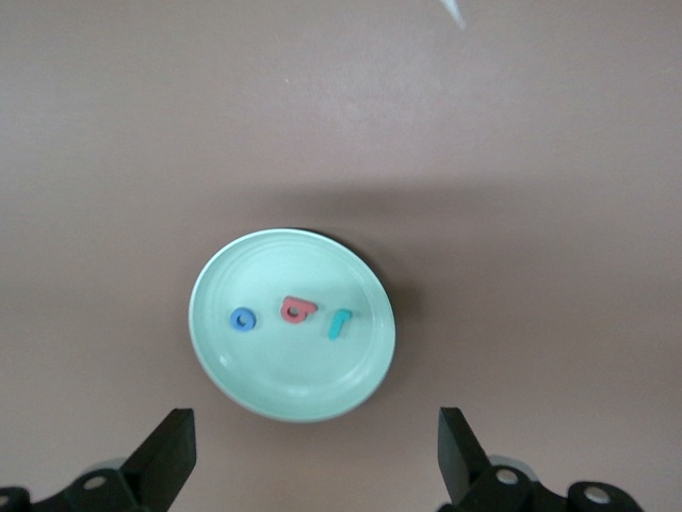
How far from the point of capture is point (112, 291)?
0.432 m

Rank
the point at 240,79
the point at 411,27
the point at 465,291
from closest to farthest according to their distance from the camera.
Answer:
the point at 411,27, the point at 240,79, the point at 465,291

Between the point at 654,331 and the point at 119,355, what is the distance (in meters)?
0.542

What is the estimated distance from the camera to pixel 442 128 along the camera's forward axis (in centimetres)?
35.0

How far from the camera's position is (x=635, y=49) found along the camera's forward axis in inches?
12.49

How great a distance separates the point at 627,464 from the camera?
420 millimetres

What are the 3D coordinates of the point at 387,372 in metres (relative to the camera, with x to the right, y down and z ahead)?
(0.044, 0.114, 0.422)

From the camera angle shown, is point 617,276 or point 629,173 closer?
point 629,173

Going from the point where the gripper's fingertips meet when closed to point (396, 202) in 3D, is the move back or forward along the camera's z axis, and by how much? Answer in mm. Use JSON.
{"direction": "forward", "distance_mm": 208}

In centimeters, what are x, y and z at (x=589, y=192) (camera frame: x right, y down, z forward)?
(21.0, -5.8, 35.0)

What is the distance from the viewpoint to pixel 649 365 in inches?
15.26

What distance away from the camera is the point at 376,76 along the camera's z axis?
0.344 m

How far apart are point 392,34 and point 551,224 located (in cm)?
21.0

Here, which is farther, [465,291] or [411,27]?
[465,291]

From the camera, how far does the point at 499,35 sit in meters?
0.325

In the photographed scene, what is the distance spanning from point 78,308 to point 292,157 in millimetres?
290

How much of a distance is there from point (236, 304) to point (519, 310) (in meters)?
0.275

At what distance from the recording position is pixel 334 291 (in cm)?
39.8

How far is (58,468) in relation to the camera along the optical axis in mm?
512

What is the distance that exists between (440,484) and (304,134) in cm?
39.6

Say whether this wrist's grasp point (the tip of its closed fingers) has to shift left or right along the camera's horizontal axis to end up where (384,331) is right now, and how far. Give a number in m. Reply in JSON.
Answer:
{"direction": "right", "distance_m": 0.048}

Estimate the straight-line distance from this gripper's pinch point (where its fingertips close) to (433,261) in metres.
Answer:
0.246

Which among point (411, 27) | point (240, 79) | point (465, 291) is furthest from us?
point (465, 291)

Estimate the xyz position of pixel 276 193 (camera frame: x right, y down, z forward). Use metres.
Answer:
(-0.063, -0.062, 0.382)

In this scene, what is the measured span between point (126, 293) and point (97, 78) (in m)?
0.208

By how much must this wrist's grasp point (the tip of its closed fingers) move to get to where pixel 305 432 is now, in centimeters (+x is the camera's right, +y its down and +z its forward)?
(-3.3, 12.7, 29.1)

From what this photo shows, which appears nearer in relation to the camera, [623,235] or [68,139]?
[623,235]
